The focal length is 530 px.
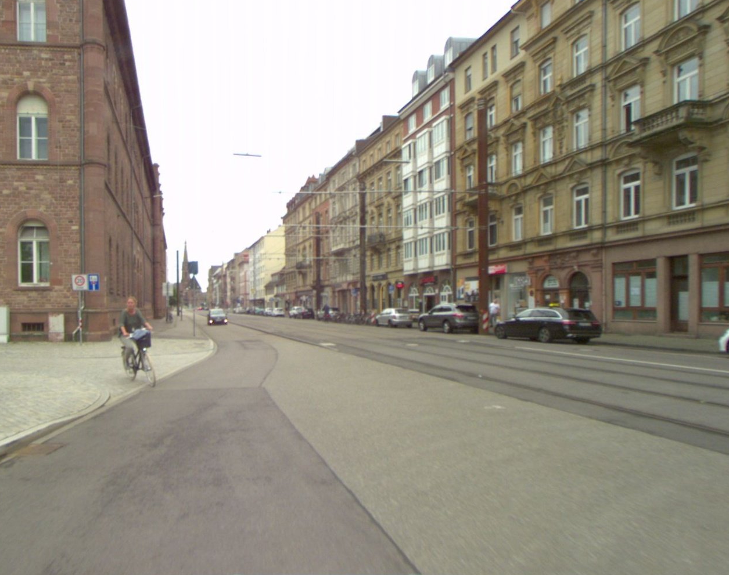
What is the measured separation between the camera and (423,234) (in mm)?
45308

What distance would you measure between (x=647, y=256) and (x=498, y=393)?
19.2 m

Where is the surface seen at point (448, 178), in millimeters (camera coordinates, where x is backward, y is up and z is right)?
(-41688, 7833, 5430)

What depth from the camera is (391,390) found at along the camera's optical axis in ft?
32.9

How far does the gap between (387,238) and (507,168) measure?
19.0 m

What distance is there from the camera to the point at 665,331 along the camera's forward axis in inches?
1003

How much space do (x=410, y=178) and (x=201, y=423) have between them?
42.3m

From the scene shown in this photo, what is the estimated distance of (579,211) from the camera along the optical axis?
30.4m

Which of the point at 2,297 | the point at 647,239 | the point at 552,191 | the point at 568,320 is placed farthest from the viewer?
the point at 552,191

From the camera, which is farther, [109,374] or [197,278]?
[197,278]

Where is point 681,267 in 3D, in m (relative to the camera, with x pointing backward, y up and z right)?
(-25.74, 0.74, 12.43)

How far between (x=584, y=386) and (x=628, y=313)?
18134 millimetres

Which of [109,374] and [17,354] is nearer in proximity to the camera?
[109,374]

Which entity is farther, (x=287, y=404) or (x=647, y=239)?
(x=647, y=239)

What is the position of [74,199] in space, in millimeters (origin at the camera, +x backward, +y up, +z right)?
(-19385, 3609, -11691)

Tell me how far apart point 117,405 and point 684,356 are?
16924 mm

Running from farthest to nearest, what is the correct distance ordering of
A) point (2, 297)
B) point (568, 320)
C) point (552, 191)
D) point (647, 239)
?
point (552, 191), point (647, 239), point (568, 320), point (2, 297)

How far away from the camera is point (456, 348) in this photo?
62.6ft

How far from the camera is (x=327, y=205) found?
240 feet

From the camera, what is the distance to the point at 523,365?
14270mm

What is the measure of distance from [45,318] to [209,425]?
1555 cm

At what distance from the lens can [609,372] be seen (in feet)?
43.2

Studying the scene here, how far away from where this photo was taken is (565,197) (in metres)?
30.9
